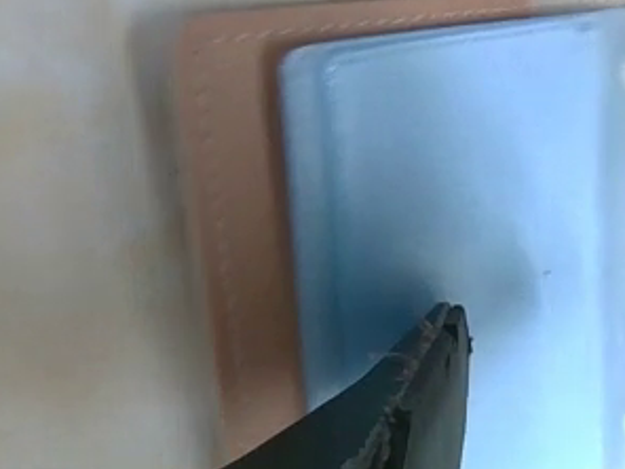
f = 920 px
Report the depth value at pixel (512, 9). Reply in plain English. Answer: 14.8 cm from the camera.
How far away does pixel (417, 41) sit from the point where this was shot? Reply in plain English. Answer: 14.2 cm.
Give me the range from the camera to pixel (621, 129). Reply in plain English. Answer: About 16.0 cm.
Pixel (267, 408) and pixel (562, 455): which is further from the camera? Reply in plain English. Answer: Pixel (562, 455) lies farther out.
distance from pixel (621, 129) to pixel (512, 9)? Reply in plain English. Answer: Best guess: 3.2 cm.
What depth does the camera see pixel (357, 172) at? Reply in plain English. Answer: 14.4 cm or so.
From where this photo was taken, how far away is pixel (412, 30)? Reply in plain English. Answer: That's 14.2 cm.
